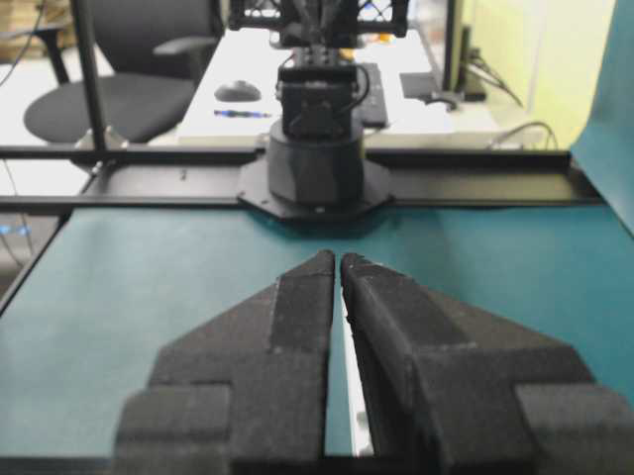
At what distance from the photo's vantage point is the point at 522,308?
65.2 centimetres

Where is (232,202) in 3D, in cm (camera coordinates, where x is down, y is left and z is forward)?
(-5.8, 10.5, 83.6)

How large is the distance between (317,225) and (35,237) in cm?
35.1

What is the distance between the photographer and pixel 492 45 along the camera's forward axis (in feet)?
7.003

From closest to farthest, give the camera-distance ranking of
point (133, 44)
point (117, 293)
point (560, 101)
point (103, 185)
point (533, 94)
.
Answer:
point (117, 293) → point (103, 185) → point (560, 101) → point (533, 94) → point (133, 44)

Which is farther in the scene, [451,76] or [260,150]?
[451,76]

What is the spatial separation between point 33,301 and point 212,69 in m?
0.903

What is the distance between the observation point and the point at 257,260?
72.8 centimetres

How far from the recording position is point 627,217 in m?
0.793

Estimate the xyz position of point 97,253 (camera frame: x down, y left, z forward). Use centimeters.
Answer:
(0.8, 24.7, 73.7)

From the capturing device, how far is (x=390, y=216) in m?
0.824

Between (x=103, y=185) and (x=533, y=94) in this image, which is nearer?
(x=103, y=185)

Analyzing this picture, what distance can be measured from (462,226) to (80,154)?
0.568 m

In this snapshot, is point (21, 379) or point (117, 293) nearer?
point (21, 379)

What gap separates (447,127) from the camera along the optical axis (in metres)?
1.119

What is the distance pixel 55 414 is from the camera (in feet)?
1.700

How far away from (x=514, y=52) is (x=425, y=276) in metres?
1.470

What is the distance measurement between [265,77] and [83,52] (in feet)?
1.808

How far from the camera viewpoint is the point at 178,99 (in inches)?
81.70

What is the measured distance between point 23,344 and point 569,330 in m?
0.516

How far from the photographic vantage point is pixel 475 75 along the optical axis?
4.427 ft

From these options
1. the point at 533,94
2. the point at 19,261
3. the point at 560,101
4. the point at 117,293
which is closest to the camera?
the point at 117,293

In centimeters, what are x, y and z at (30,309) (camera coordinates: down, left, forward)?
(6.2, 28.3, 64.3)
